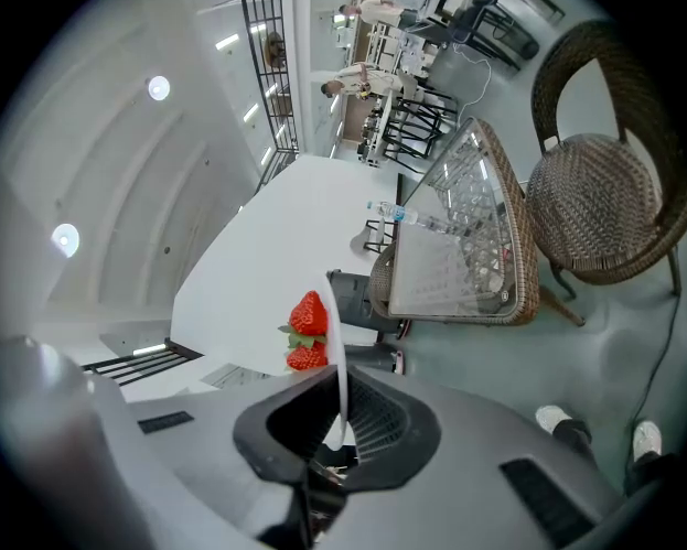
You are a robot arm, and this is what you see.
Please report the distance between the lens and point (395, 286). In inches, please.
30.0 inches or so.
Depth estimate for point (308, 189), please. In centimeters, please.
263.8 centimeters.
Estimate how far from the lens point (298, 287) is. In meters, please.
That's 2.307 meters.
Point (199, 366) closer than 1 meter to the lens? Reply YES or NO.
NO
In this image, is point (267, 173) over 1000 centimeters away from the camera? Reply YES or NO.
NO
